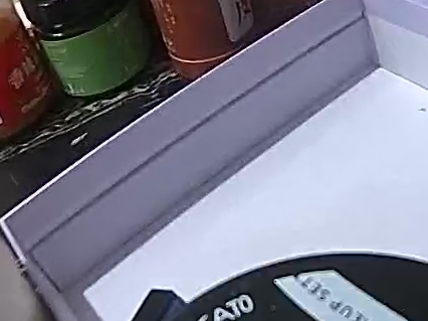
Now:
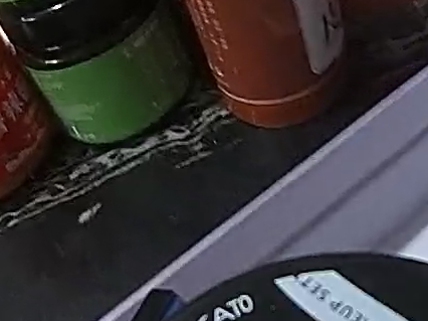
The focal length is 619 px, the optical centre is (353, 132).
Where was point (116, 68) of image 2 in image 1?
[101, 41]
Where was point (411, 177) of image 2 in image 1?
[284, 91]
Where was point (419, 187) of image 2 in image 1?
[290, 100]
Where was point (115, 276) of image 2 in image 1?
hidden
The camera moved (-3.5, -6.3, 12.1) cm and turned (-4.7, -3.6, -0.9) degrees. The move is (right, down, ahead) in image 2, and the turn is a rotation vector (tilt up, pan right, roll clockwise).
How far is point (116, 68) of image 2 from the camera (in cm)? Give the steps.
Match in image 1: (101, 41)
Lens distortion: too large to triangulate
Depth: about 24.3 cm
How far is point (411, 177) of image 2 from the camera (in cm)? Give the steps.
Match in image 1: (284, 91)
Lens distortion: small
With the camera's turn undone = (284, 91) rotated by (4.7, 3.6, 0.9) degrees = (324, 39)
Parallax in y = 39 - 177 = -138 px
Pixels from centre = 39 - 132 = -93 px
Depth = (focal length * move down - pixels from centre * move ahead) / parallax = (619 * (-6.3) - (-93) * 12.1) / (-138) = (-3899.7 - (-1125.3)) / (-138) = -2774.4 / (-138) = 20.1 cm
